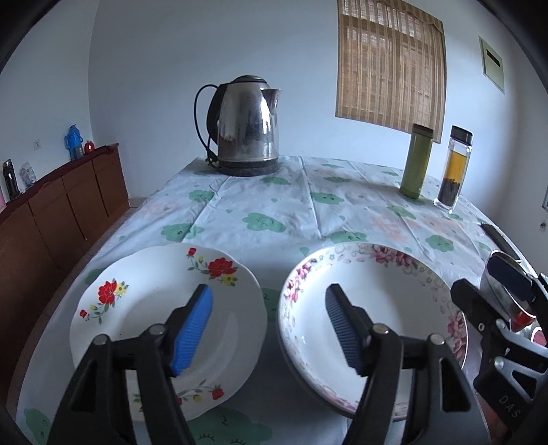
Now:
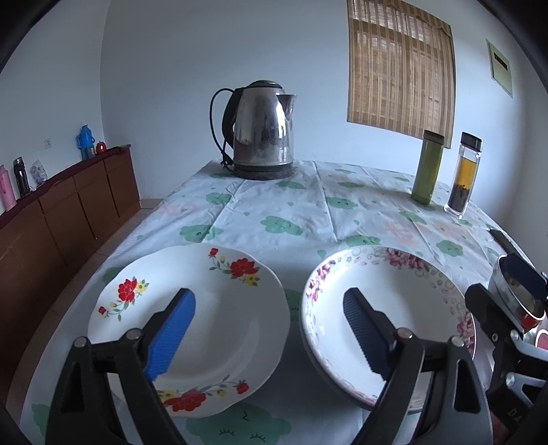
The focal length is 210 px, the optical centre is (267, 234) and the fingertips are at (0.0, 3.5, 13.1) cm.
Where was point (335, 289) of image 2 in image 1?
[316, 288]
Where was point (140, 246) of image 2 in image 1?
[123, 247]
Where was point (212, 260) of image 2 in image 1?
[191, 260]
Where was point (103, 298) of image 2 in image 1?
[84, 301]
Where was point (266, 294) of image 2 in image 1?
[243, 295]
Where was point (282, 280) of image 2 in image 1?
[261, 280]
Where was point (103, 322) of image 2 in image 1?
[84, 326]
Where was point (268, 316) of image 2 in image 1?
[245, 318]
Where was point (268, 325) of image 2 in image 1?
[244, 328]
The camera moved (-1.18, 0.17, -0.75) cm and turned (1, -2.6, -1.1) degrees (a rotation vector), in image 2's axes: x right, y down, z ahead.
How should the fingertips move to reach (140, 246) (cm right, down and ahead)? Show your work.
Match in image 1: (123, 247)
Lens distortion: too large to triangulate
Estimated depth ≈ 26.0 cm
Right of the camera ≈ -18.1 cm
Down from the camera ≈ 1.8 cm
From the fingertips = (right, down, depth) - fingertips = (-18.1, 1.8, 26.0) - (0.0, 3.5, 13.1) = (-18.1, -1.7, 12.9) cm
Between the fingers? no
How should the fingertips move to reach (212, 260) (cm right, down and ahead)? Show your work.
Match in image 1: (191, 260)
Lens distortion: too large to triangulate
Estimated depth ≈ 21.2 cm
Right of the camera ≈ -5.7 cm
Down from the camera ≈ 2.8 cm
From the fingertips = (right, down, depth) - fingertips = (-5.7, 2.8, 21.2) - (0.0, 3.5, 13.1) = (-5.7, -0.7, 8.1) cm
Between the fingers? no
